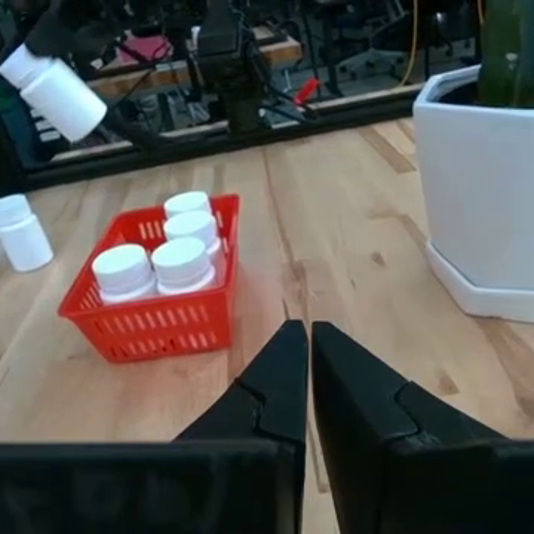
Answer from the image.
### To bring the bottle at 18,229 to the middle of the view, should the image content be dragged right or left?
right

### Would turning the camera right reduce the error in centring the bottle at 18,229?
no

### Suppose the image is mirrored so that its top and bottom trade places. Is the basket at 177,325 then on the left or right side?
left

